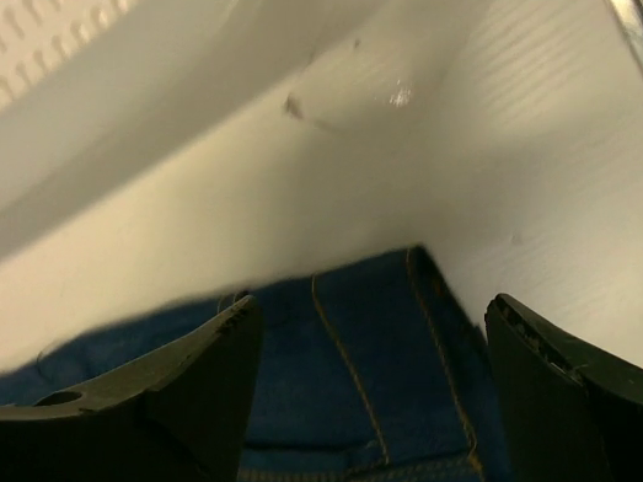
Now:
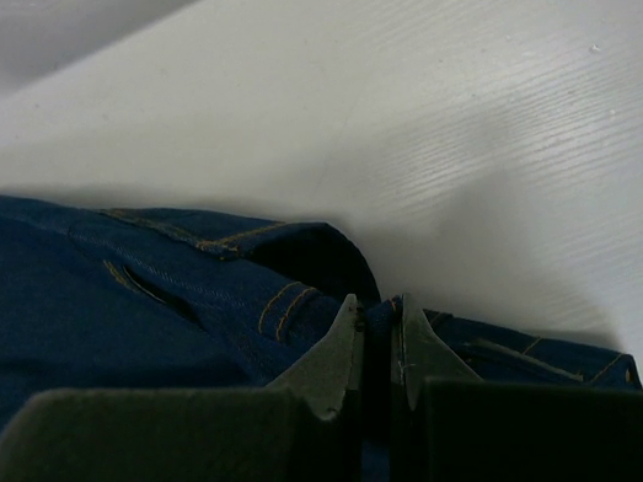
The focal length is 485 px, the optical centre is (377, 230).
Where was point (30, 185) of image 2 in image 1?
out of view
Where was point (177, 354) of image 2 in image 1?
out of view
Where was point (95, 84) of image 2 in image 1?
out of view
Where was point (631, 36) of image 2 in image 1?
[566, 219]
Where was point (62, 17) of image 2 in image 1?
out of view
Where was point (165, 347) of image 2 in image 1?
out of view
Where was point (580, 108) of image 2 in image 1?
hidden
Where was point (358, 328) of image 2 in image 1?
on the gripper
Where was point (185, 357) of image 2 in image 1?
out of view
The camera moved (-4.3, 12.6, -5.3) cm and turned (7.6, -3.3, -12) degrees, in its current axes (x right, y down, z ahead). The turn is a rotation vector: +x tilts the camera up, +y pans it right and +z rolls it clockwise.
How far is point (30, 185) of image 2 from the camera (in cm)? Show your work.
Same point in image 1: out of view, so can't triangulate
Depth by eye ≈ 31.0 cm
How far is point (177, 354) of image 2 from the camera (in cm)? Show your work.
Same point in image 1: out of view, so can't triangulate
Depth by eye ≈ 27.2 cm
